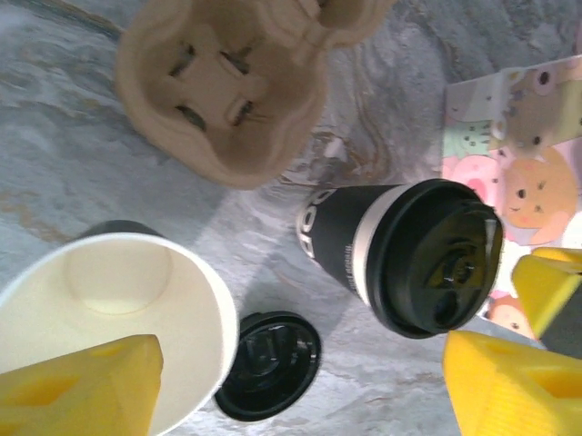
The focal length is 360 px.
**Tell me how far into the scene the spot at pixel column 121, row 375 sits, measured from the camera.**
7.4 centimetres

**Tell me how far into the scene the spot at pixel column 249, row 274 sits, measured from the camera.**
27.2 centimetres

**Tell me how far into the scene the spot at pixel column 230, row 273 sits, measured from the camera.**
26.5 centimetres

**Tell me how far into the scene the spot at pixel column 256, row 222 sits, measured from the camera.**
26.8 centimetres

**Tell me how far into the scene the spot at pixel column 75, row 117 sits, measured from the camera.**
20.7 centimetres

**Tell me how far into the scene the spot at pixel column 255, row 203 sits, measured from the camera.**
26.5 centimetres

